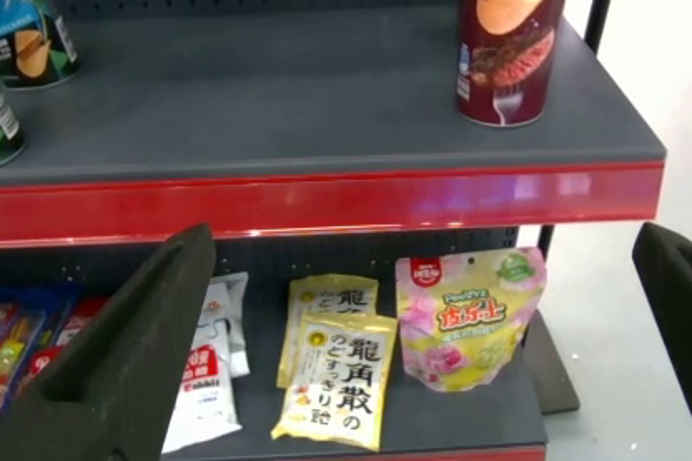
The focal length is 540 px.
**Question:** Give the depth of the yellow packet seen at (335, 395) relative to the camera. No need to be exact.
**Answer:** around 710 millimeters

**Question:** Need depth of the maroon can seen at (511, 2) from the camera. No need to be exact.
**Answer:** around 330 millimeters

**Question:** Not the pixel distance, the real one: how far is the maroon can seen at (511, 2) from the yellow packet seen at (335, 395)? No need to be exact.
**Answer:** around 523 millimeters

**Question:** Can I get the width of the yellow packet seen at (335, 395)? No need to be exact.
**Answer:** around 123 millimeters

